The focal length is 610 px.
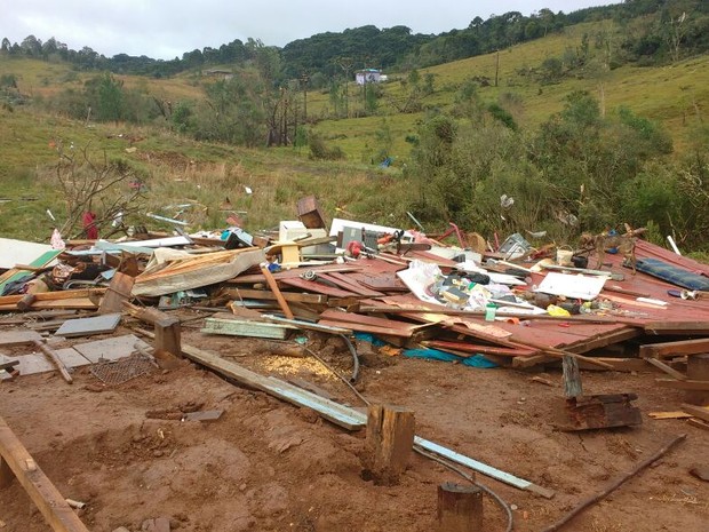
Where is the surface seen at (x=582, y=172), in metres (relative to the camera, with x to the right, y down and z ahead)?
(5.54, -2.28, 14.84)

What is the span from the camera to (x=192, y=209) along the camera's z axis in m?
16.2

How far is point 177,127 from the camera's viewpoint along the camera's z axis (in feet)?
115

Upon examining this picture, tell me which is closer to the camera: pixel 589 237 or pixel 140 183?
pixel 589 237

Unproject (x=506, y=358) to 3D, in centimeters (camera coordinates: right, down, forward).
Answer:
(144, 88, 583)

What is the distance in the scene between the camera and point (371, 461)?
142 inches

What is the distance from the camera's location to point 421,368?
595 centimetres

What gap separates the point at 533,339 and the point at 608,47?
195 feet

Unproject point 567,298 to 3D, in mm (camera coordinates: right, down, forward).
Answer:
(2544, 382, 7289)

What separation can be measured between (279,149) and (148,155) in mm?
12257

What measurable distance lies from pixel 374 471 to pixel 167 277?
16.6 ft

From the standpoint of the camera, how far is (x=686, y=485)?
372cm

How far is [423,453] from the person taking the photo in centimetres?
386

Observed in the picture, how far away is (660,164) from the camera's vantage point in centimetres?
1465

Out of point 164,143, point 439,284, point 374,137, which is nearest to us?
point 439,284

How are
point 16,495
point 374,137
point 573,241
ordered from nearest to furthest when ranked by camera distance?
point 16,495, point 573,241, point 374,137

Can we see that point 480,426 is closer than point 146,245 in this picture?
Yes

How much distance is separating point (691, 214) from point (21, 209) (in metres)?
15.5

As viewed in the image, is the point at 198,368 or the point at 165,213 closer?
the point at 198,368

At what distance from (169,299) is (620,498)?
591 centimetres

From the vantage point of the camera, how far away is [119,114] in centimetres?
3716

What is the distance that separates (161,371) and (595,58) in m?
58.2

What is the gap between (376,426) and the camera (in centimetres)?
356
